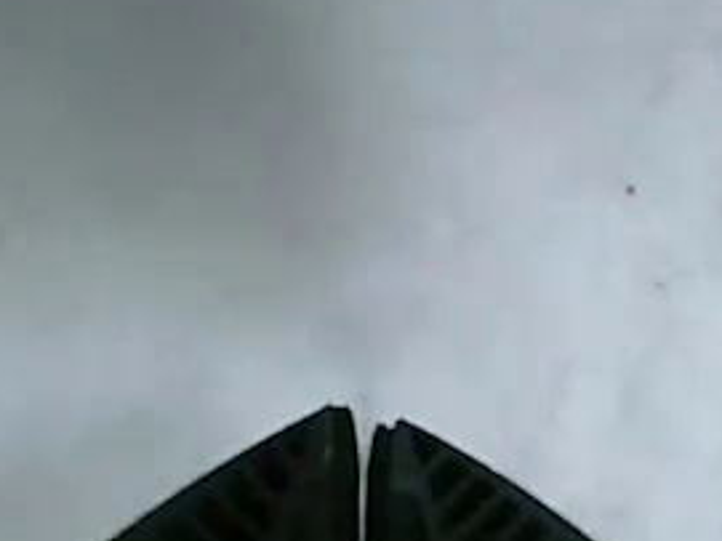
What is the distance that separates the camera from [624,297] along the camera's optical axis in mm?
153

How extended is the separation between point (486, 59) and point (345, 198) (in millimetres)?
25

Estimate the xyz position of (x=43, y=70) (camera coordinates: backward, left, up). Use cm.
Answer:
(-15.2, 3.9, 2.5)

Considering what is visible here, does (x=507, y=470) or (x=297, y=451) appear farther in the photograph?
(x=507, y=470)

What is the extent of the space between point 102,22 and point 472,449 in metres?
0.07

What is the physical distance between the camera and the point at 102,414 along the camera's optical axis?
0.16 meters

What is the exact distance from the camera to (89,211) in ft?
0.51

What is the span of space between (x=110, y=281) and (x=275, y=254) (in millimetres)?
21

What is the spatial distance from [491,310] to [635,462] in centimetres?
2.7

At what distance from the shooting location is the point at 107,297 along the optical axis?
15.6 cm

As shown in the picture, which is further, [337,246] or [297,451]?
[337,246]

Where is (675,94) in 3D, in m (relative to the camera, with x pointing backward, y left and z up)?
(-0.149, -0.039, 0.022)

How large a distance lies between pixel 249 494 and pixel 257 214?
0.150 feet

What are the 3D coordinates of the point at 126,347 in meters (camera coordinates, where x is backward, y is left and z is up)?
(-0.157, 0.030, -0.010)

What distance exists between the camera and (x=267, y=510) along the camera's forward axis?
11.6cm

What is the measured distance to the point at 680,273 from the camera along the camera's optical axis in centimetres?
15.2

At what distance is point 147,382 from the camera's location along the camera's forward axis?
15.7 centimetres

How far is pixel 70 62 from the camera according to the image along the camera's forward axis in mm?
152

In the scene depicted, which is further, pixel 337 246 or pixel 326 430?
pixel 337 246

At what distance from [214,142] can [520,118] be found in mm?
38

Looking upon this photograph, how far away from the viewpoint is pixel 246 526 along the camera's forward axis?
0.11m
